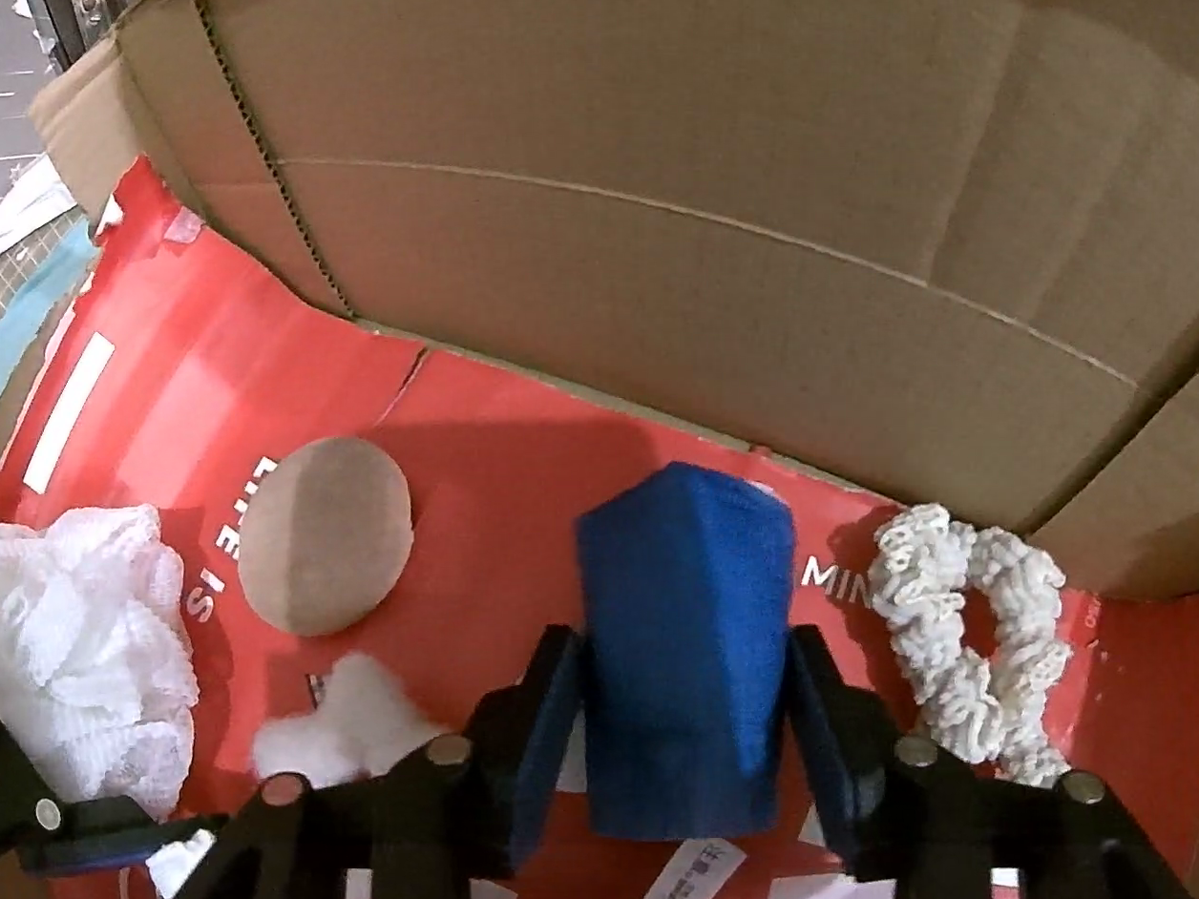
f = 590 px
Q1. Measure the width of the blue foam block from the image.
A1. ~1.5 inches.

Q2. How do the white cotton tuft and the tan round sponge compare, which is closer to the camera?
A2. The white cotton tuft.

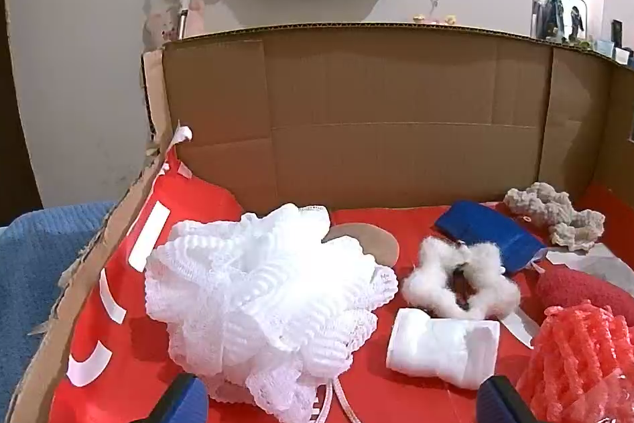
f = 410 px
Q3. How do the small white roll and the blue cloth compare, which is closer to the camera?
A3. The small white roll.

